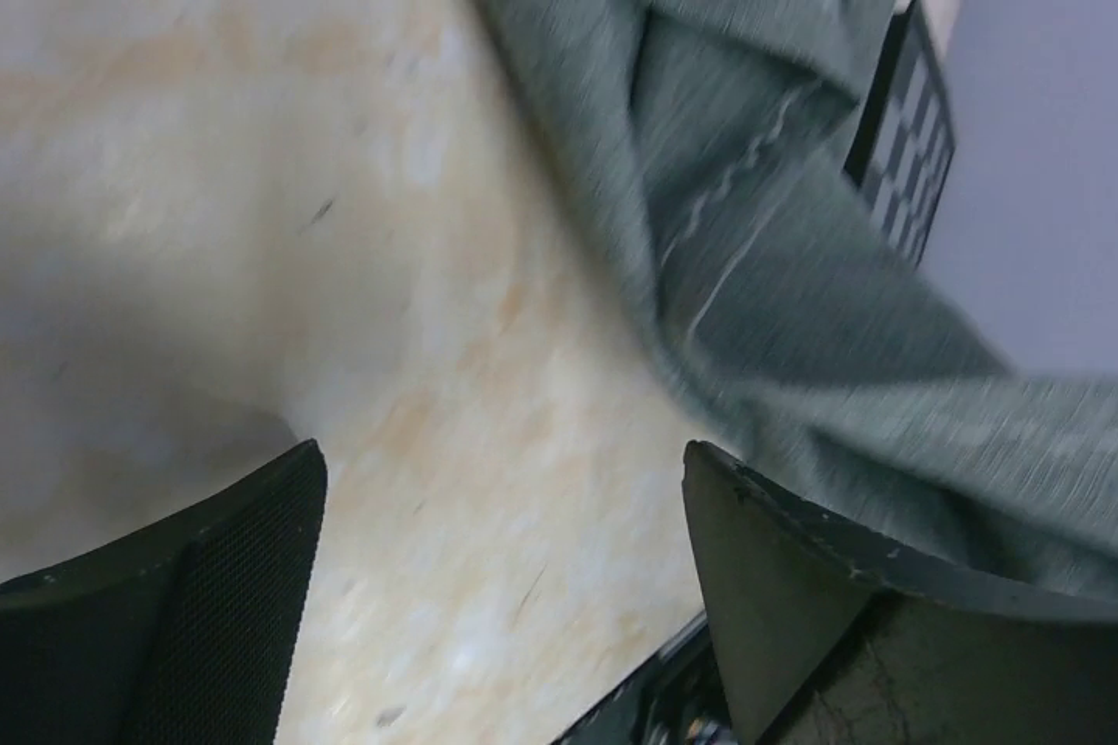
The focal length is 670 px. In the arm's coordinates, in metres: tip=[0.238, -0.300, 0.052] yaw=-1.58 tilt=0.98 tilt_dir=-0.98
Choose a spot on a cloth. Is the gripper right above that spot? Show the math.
Cloth: at (693, 97)
Spot straight below the gripper: (389, 413)
Offset right in the image ≈ 0.102 m
Offset up in the image ≈ 0.076 m
Image right, in the arm's axes = (cos(yaw), sin(yaw)) = (cos(-1.58), sin(-1.58)) = (-0.009, -1.000)
Image up, in the arm's axes = (-sin(yaw), cos(yaw)) = (1.000, -0.009)
Move = offset right × image right + offset up × image up = 0.102 × (-0.009, -1.000) + 0.076 × (1.000, -0.009) = (0.075, -0.103) m
Target = tip + move = (0.238, -0.300) + (0.075, -0.103) = (0.313, -0.403) m
Distance to move = √(0.075² + (-0.103)²) = 0.127 m
Lined up (within 0.02 m)? 0.127 ≥ 0.02, so no
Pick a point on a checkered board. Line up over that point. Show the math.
Checkered board: at (898, 162)
Spot straight below the gripper: (389, 413)
Offset right in the image ≈ 0.410 m
Offset up in the image ≈ 0.041 m
Image right, in the arm's axes = (cos(yaw), sin(yaw)) = (cos(-1.58), sin(-1.58)) = (-0.009, -1.000)
Image up, in the arm's axes = (-sin(yaw), cos(yaw)) = (1.000, -0.009)
Move = offset right × image right + offset up × image up = 0.410 × (-0.009, -1.000) + 0.041 × (1.000, -0.009) = (0.037, -0.410) m
Target = tip + move = (0.238, -0.300) + (0.037, -0.410) = (0.275, -0.710) m
Distance to move = √(0.037² + (-0.410)²) = 0.412 m
Lined up before the move (within 0.02 m)? 0.412 ≥ 0.02, so no
